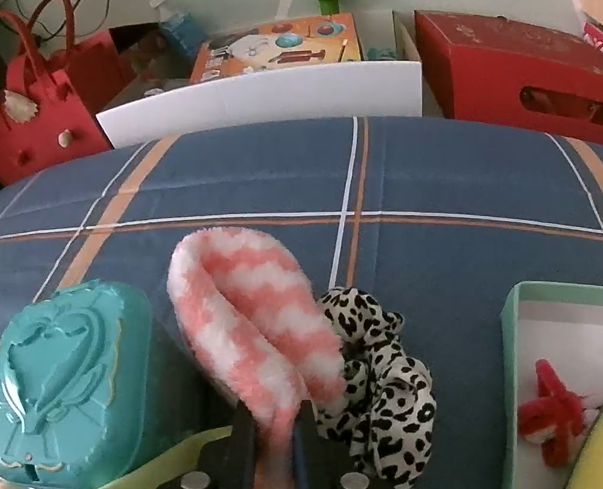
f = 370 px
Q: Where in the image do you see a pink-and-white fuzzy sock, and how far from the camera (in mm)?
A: [257, 311], 131 mm
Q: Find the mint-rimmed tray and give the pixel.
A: [512, 371]
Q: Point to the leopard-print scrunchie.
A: [389, 395]
